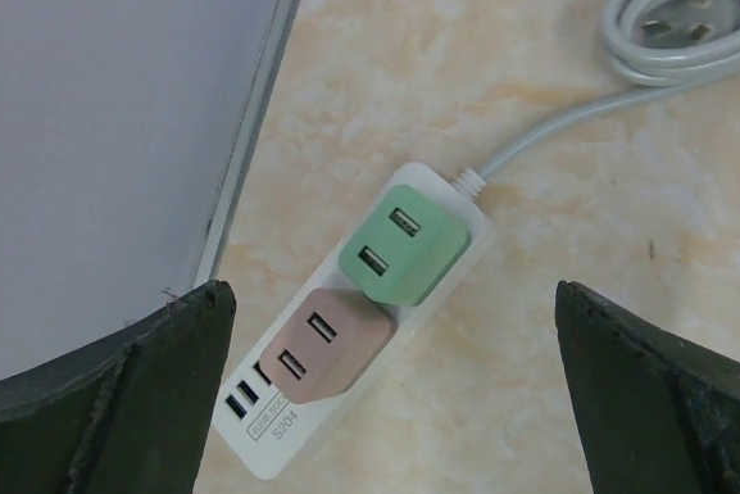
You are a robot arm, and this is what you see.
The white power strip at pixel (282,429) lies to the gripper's left.
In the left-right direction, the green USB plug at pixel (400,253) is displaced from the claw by 0.003 m to the right.
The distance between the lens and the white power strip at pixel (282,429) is 0.249 m.
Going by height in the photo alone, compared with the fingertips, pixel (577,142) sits higher.
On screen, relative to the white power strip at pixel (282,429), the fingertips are higher.
